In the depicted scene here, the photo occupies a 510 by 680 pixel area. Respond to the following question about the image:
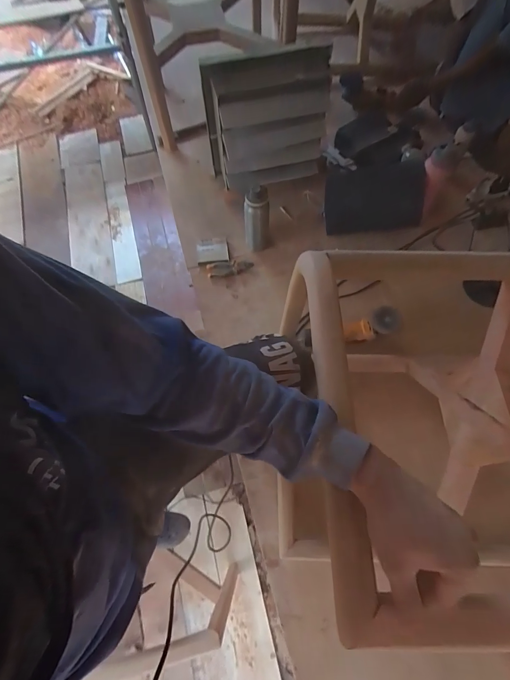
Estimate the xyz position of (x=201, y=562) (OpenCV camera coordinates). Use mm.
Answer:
(-227, 947, 1429)

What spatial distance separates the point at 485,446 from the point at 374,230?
855 millimetres

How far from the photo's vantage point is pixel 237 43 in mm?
1286

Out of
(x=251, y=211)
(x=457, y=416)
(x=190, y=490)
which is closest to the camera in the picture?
(x=457, y=416)

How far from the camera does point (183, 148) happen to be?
1.488 metres

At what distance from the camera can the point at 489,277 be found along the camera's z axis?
1.883ft

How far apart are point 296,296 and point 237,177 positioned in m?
0.754

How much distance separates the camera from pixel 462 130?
44.30 inches

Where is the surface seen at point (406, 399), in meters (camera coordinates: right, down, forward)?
(0.390, 0.153, 0.863)

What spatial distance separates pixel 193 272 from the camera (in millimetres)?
1192

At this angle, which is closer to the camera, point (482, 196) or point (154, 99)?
point (482, 196)

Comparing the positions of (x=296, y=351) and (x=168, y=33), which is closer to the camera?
(x=296, y=351)

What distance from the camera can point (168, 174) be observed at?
4.496 ft

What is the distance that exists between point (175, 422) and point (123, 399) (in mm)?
68

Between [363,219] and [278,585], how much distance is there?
1.177 meters

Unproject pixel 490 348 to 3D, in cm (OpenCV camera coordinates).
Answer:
(44.7, 1.6, 63.7)

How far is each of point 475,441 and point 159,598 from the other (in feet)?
4.493

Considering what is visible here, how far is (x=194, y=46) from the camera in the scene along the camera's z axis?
1.259m

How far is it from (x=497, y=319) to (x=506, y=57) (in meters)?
1.173

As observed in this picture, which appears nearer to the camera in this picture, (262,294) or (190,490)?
(262,294)

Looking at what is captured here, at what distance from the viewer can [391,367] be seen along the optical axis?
3.164ft

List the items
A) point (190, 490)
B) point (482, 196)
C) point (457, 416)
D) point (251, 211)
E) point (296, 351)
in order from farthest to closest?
point (190, 490)
point (482, 196)
point (251, 211)
point (457, 416)
point (296, 351)

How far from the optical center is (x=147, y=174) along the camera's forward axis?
2415mm
